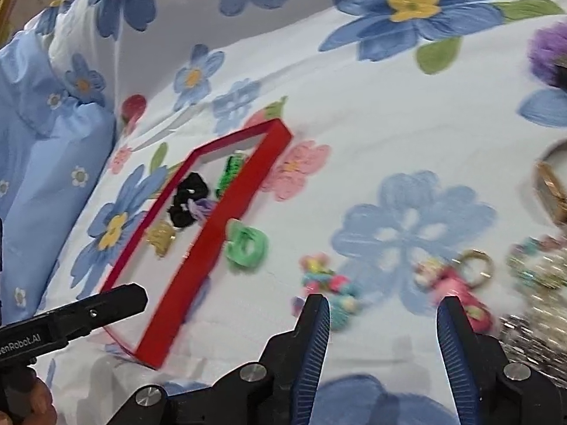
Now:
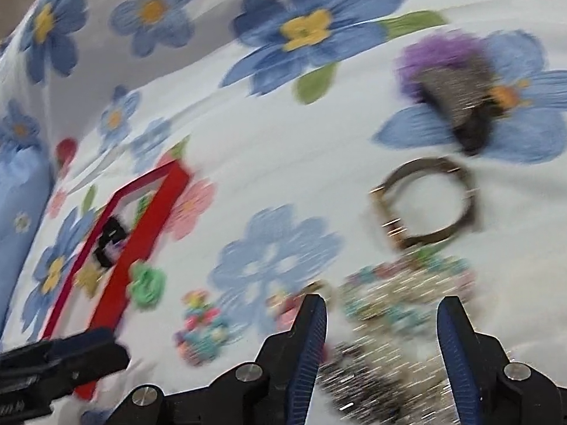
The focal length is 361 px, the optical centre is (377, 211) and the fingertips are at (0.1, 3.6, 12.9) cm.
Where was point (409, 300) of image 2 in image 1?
out of view
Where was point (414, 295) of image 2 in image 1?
out of view
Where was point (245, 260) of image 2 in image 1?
[377, 225]
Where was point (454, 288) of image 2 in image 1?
out of view
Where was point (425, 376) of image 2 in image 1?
out of view
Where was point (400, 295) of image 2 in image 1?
out of view
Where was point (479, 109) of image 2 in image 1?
out of view
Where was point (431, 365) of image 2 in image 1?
out of view
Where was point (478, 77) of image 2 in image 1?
out of view
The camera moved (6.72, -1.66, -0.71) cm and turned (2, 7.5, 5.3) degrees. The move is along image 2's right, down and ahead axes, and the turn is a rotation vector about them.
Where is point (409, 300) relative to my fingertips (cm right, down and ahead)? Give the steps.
Same point in image 1: out of view, so can't triangulate
Depth ≈ 17.3 cm
Right of the camera = (x - centre x) · depth / focal length = (409 - 377) · 17.3 / 361 = 1.5 cm
Down from the camera = (y - centre y) · depth / focal length = (300 - 211) · 17.3 / 361 = 4.3 cm
Offset = (right, down, depth) - fingertips = (1.5, 4.3, 17.3) - (0.1, 3.6, 12.9) = (1.4, 0.7, 4.4) cm
Would closing now pinch that exact spot? no
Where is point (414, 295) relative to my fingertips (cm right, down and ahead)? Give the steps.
Same point in image 1: out of view, so can't triangulate
Depth ≈ 17.2 cm
Right of the camera = (x - centre x) · depth / focal length = (414 - 377) · 17.2 / 361 = 1.8 cm
Down from the camera = (y - centre y) · depth / focal length = (295 - 211) · 17.2 / 361 = 4.0 cm
Offset = (right, down, depth) - fingertips = (1.8, 4.0, 17.2) - (0.1, 3.6, 12.9) = (1.7, 0.4, 4.3) cm
Would closing now pinch that exact spot? no
